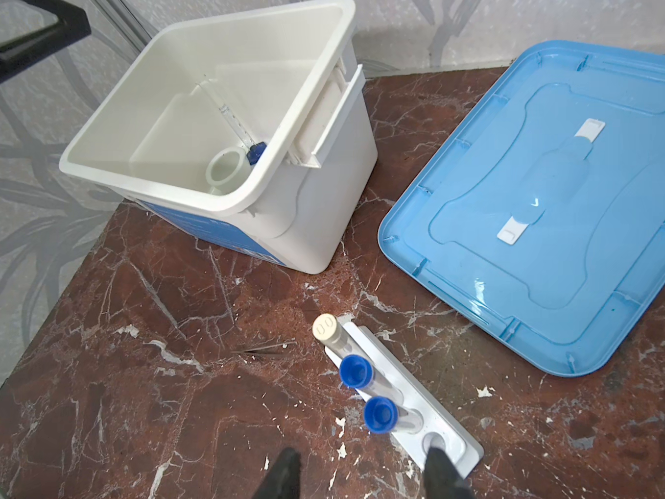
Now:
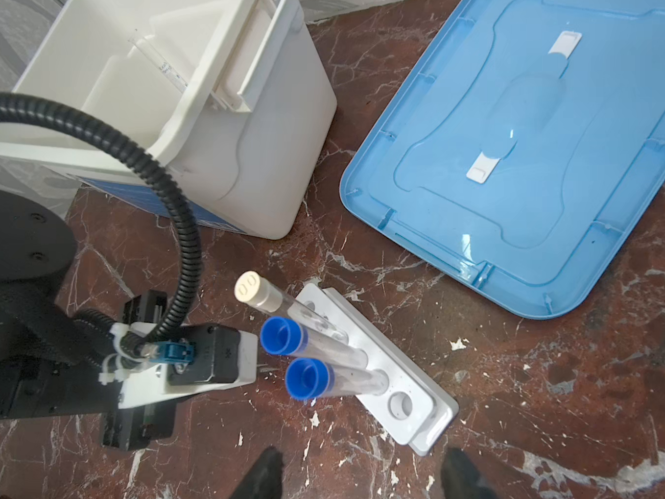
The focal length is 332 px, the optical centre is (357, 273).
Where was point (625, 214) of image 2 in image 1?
[643, 288]
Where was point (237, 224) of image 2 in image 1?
[282, 258]
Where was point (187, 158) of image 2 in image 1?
[259, 202]
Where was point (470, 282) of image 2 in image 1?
[498, 334]
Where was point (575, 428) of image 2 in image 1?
[594, 483]
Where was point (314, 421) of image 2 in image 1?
[341, 453]
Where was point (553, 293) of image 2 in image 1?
[576, 354]
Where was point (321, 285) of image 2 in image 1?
[355, 321]
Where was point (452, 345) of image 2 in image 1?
[479, 392]
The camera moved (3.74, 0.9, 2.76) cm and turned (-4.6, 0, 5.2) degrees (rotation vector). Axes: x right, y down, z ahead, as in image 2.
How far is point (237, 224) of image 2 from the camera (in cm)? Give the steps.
Same point in image 1: (282, 258)
Lens distortion: small
With the camera's turn undone = (282, 258) rotated by (4.6, 0, -5.2) degrees = (279, 238)
Disparity in x = 279 - 237 = 42 px
Pixels from centre = 279 - 357 = -78 px
Depth = (focal length × move right - pixels from centre × move ahead) / disparity = (332 × 3.74 - (-78) × 2.76) / 42 = (1241.68 - (-215.28)) / 42 = 1456.96 / 42 = 34.7 cm
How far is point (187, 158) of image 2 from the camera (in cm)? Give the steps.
Same point in image 1: (259, 202)
Lens distortion: small, but non-square pixels can throw off triangulation
Depth by eye ≈ 23.8 cm
